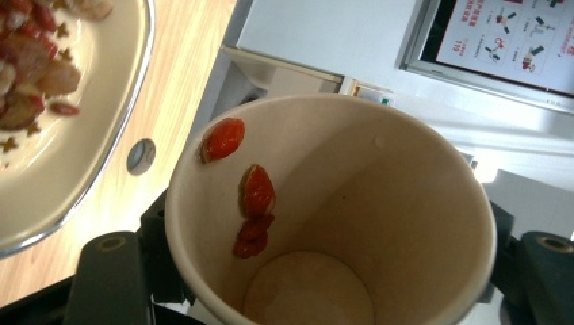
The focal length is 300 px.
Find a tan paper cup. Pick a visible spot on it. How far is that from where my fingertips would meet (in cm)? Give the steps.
Where the fingertips would meet: pixel (309, 179), depth ≈ 11.2 cm
Tan paper cup: pixel (377, 255), depth ≈ 12.1 cm
Ahead = object depth - fingertip depth = 12.1 - 11.2 = 0.9 cm
Right of the fingertips ≈ 2.9 cm
Down from the fingertips ≈ 3.2 cm
Straight-line distance = √(ahead² + right² + down²) = √(0.9² + 2.9² + 3.2²) = 4.4 cm
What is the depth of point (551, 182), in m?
1.865
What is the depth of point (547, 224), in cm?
192.5
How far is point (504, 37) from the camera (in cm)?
126.3
